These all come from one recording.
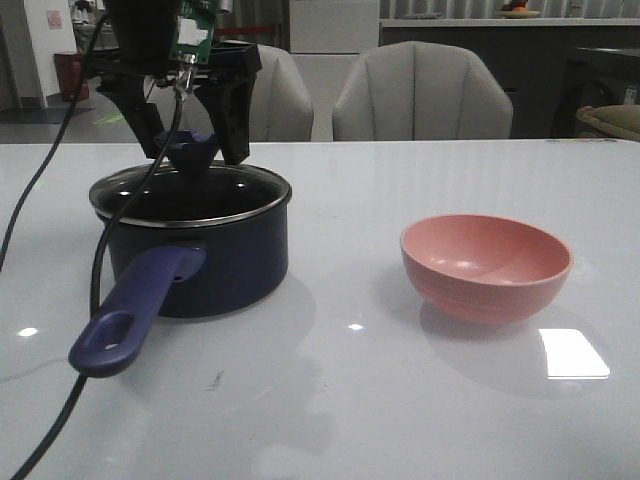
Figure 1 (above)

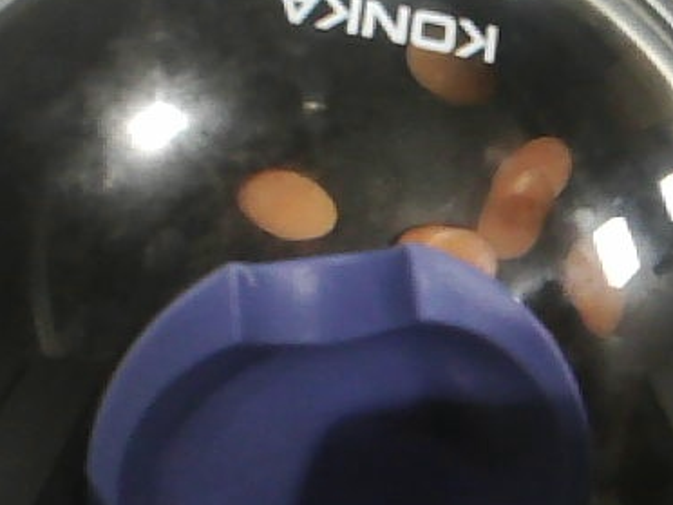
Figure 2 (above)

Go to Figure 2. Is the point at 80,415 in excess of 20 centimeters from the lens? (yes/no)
no
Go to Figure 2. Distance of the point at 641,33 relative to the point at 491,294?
9.0 centimeters
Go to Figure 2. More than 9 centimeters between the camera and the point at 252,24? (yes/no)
yes
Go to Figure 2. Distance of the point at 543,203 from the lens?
22.6 centimeters
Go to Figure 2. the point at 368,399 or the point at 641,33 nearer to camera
the point at 368,399
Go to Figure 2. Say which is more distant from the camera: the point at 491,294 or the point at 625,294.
the point at 625,294
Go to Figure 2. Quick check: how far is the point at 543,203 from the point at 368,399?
14.4 centimeters
